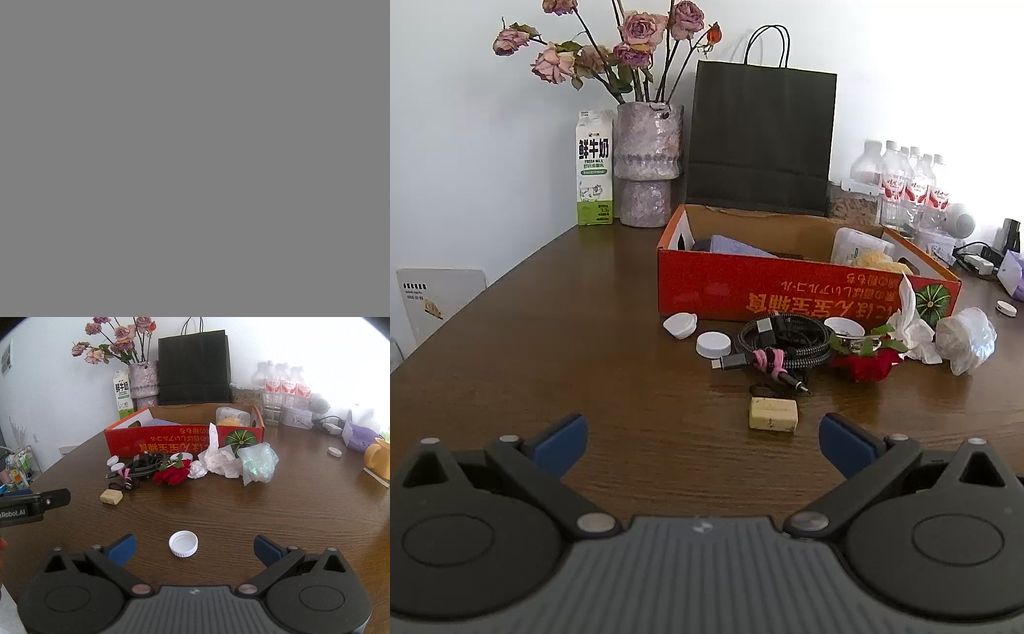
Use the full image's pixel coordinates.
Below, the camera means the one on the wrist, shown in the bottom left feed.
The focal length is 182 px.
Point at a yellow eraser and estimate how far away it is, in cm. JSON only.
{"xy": [111, 497], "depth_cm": 25.2}
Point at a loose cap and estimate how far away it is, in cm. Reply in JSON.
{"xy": [334, 451], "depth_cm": 34.7}
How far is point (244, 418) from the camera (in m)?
0.395
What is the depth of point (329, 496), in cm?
23.8
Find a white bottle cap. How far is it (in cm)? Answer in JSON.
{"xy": [183, 543], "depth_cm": 19.2}
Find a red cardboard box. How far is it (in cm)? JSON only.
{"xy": [185, 441], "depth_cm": 32.5}
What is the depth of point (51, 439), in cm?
104.9
